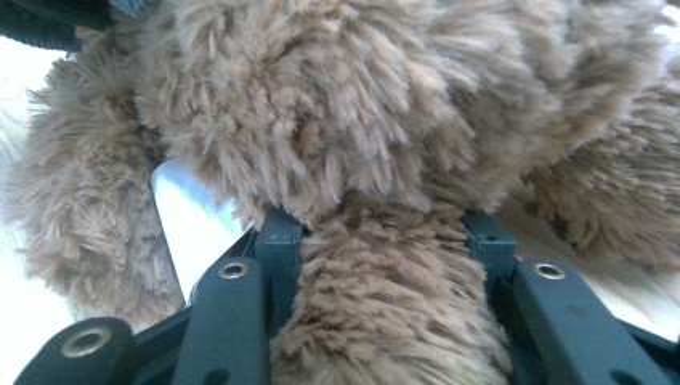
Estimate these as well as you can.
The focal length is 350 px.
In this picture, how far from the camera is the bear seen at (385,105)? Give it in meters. I'd estimate 0.072 m.
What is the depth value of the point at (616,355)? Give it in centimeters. About 5.1 cm.
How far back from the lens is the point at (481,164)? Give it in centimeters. Around 8.2 cm.
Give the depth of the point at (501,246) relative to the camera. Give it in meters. The depth is 0.073 m.
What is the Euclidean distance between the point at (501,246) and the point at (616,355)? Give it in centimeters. approx 2.7 cm
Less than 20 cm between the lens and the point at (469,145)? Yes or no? yes
